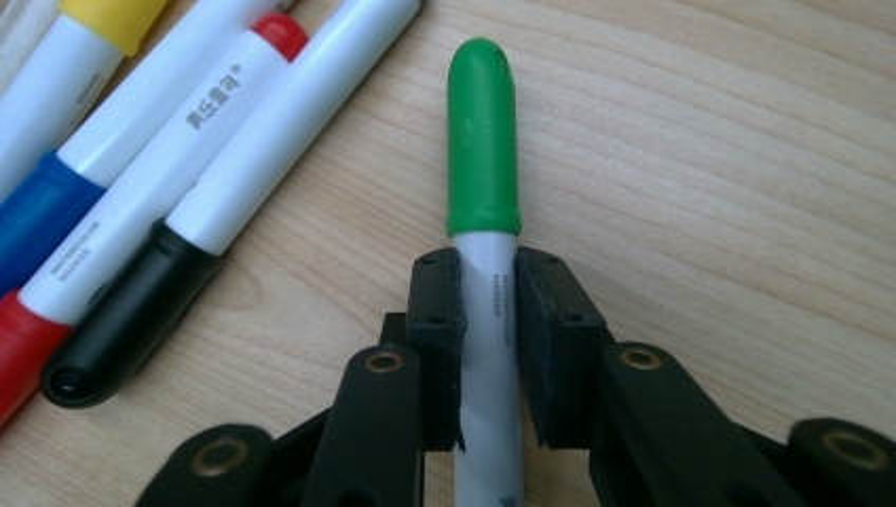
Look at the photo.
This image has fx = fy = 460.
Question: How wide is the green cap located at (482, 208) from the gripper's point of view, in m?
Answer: Around 0.013 m, I'd say.

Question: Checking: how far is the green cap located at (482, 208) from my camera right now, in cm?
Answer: The depth is 8.7 cm.

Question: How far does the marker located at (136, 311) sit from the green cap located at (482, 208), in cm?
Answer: 8.2 cm

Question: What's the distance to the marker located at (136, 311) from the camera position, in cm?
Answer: Depth: 10.3 cm.

